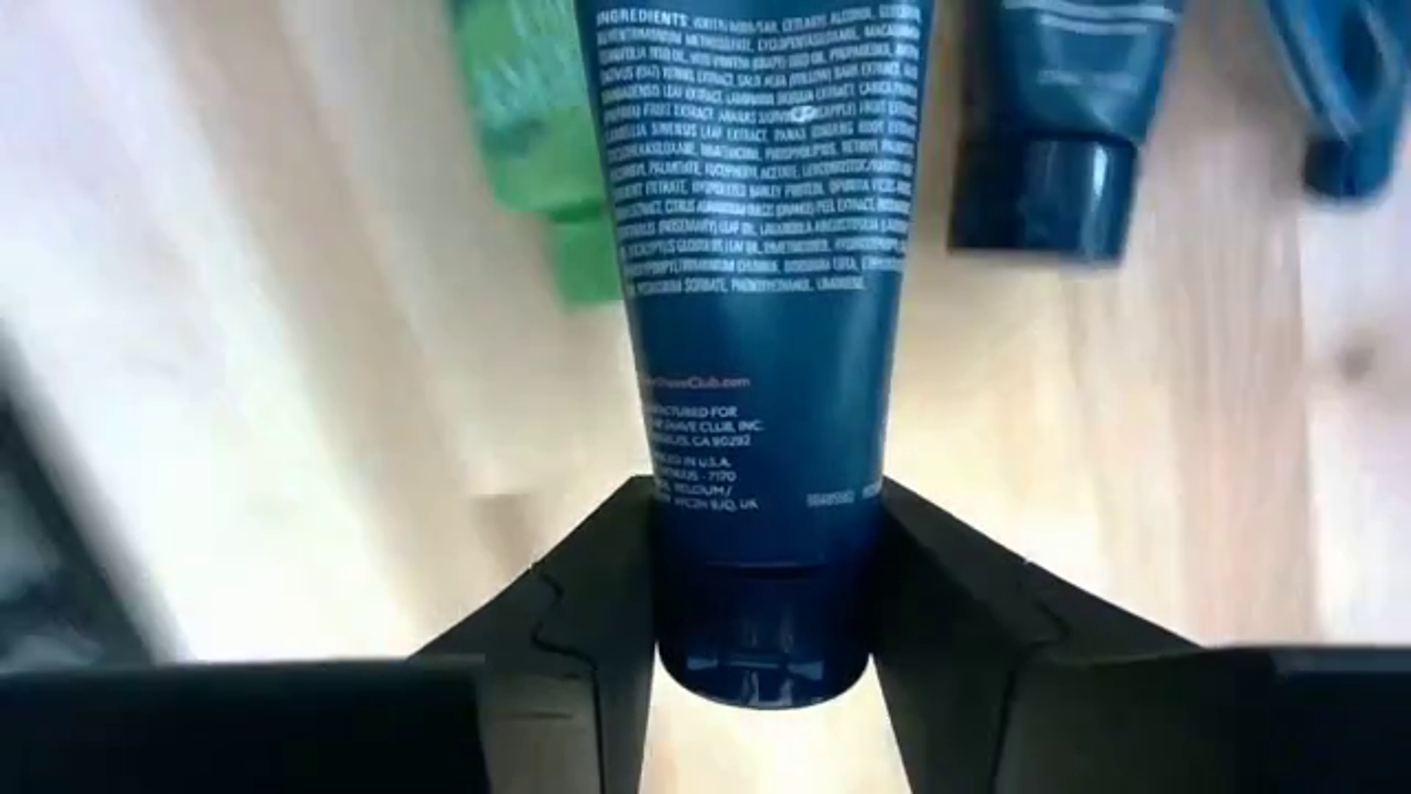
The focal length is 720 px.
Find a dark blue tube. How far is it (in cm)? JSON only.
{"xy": [1065, 56], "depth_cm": 11.4}
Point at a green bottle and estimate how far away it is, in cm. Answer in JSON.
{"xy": [516, 34], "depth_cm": 11.7}
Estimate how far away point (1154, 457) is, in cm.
15.4
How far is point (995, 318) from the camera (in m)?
0.15
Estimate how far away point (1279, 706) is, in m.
0.04
